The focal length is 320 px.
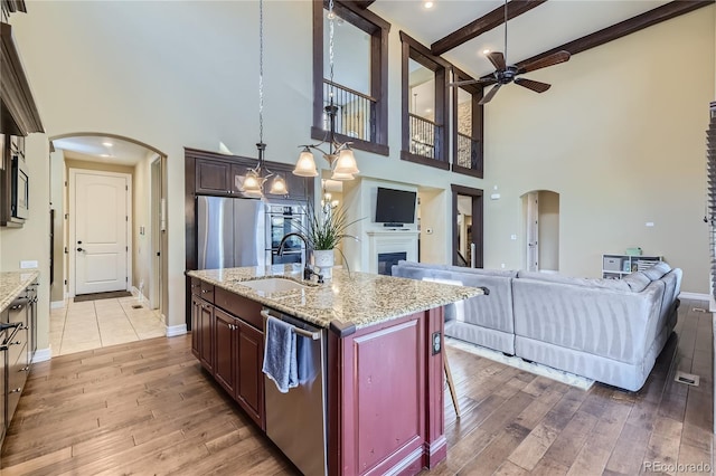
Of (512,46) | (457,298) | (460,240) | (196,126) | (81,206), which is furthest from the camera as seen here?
(460,240)

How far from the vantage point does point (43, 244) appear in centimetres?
318

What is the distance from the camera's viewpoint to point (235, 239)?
4.29m

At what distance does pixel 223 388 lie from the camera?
2.50 meters

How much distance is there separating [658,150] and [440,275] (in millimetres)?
5880

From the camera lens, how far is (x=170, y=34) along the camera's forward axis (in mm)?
3889

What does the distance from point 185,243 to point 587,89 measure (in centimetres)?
847

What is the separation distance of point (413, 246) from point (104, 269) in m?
6.35

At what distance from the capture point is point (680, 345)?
3510 millimetres

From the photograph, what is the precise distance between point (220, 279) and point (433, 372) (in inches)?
66.3

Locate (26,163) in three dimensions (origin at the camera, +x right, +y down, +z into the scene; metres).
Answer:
(-3.12, -0.70, 3.03)

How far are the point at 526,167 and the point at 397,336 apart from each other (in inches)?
312

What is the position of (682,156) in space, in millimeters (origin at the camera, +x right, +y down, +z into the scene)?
(6031, -1505, 5988)

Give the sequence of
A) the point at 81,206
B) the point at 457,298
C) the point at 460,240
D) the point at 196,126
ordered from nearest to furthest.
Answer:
1. the point at 457,298
2. the point at 196,126
3. the point at 81,206
4. the point at 460,240

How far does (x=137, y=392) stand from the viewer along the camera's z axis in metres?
2.54

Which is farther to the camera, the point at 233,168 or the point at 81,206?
the point at 81,206

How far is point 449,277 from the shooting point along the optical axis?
11.8ft

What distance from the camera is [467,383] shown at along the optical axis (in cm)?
268

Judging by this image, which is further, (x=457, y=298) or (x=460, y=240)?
(x=460, y=240)

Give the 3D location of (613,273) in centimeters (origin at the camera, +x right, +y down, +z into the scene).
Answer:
(514, 71, 649)

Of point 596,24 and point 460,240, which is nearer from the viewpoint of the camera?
point 596,24

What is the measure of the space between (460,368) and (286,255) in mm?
2869

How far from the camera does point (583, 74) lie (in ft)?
23.4
